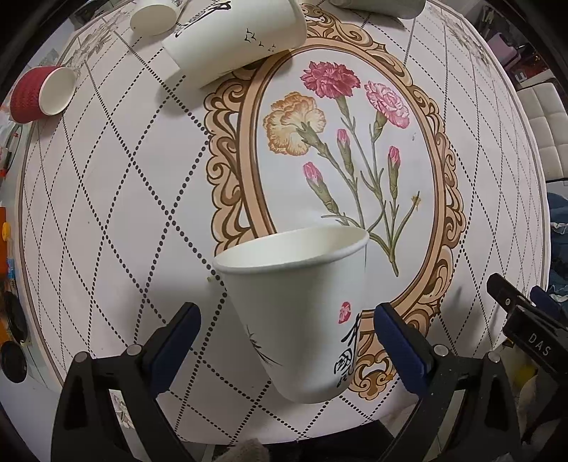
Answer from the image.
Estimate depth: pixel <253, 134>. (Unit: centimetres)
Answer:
13.7
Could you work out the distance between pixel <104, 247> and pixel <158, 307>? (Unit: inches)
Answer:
2.7
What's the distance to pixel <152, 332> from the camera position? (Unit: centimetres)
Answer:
13.7
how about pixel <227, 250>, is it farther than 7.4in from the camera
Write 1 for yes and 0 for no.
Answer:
0
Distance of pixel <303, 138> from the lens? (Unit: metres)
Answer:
0.139
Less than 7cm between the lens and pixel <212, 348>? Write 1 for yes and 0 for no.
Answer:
0
